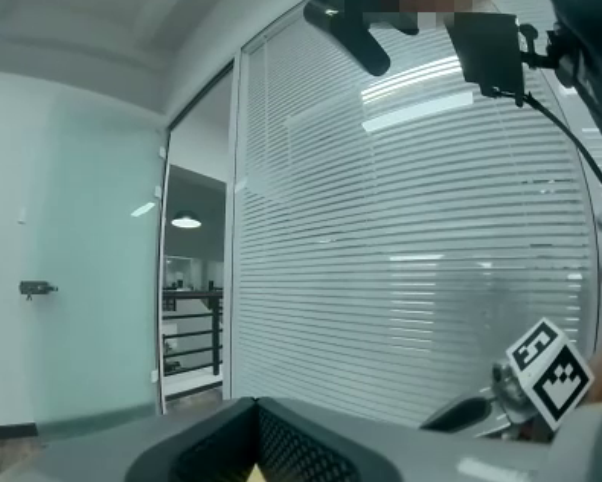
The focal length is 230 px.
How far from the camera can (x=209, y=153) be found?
2.047 meters

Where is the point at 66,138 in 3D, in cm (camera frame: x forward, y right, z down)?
(97.9, -145.5, -76.2)

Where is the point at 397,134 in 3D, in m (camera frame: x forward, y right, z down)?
(0.640, 0.276, -0.300)

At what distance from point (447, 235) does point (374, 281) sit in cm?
21.3

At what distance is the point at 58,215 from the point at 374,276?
1.664 meters

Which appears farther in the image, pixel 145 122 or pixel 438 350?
pixel 145 122

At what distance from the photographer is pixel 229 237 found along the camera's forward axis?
919 mm

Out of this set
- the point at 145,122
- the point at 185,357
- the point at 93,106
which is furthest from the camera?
the point at 185,357

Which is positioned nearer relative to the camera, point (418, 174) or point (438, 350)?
point (438, 350)

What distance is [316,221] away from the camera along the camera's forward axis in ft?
2.426

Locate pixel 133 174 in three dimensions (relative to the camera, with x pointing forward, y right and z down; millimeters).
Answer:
(1340, -1146, -517)

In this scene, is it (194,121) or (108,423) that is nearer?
(108,423)

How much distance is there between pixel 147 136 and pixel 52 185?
30.77 inches

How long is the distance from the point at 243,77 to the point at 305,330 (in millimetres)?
1224

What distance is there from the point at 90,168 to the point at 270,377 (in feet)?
5.398

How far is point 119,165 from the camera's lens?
1.264 metres

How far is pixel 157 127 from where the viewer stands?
5.037ft

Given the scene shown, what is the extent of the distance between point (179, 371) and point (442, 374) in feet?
6.653

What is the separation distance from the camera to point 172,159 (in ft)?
5.580

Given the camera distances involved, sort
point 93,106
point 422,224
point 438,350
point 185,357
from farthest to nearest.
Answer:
point 185,357 > point 93,106 > point 422,224 > point 438,350

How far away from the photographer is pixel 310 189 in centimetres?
77.2

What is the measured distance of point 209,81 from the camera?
1255mm

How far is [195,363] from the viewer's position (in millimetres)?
1820
